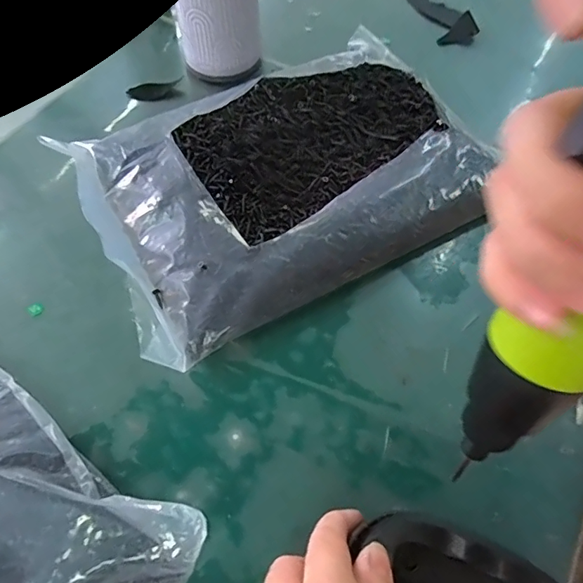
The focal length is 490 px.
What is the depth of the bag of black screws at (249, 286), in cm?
37.5
